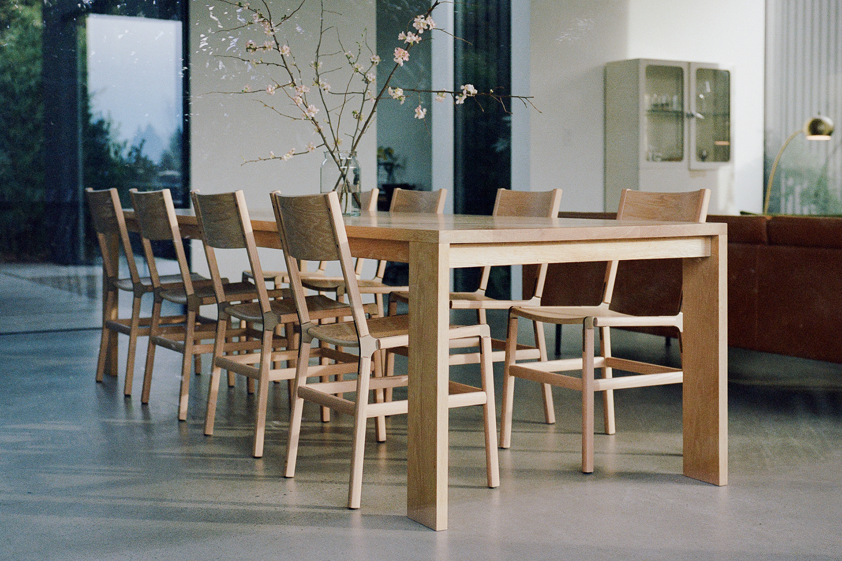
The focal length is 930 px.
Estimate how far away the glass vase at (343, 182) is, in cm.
347.7
